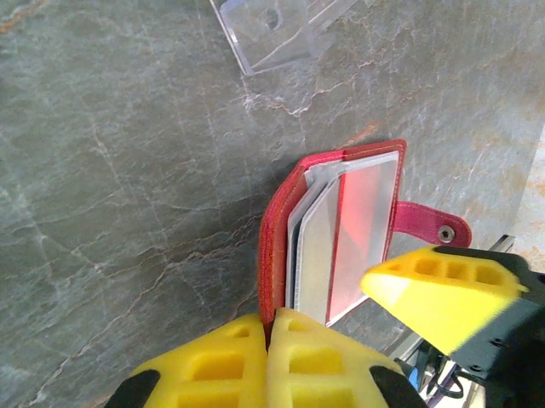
(1) Give the depth of the spot at pixel (455, 146) relative to the camera. Tell me briefly.
Solution: Roughly 27.1 cm from the viewpoint.
(2) the depth at the spot at pixel (414, 337)? Tell me briefly.
Solution: 34.3 cm or so.
(3) Tell which is farther away: the spot at pixel (60, 240) or the spot at pixel (404, 108). Tell me briefly.
Solution: The spot at pixel (404, 108), it's more distant.
(4) Would the spot at pixel (398, 198) be farther from the viewpoint than the spot at pixel (209, 14)?
Solution: yes
